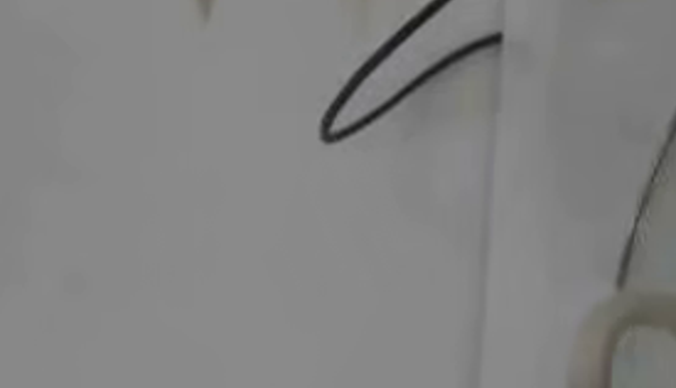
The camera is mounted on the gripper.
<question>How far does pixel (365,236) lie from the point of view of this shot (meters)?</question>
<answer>0.590 metres.</answer>
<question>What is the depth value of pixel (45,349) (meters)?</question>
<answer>0.563 metres.</answer>
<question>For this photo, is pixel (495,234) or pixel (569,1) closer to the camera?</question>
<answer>Pixel (569,1).</answer>
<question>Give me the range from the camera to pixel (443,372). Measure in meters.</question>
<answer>0.582 metres.</answer>
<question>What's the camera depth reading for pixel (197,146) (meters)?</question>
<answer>0.590 metres.</answer>
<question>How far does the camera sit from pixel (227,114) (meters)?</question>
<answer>0.594 metres.</answer>
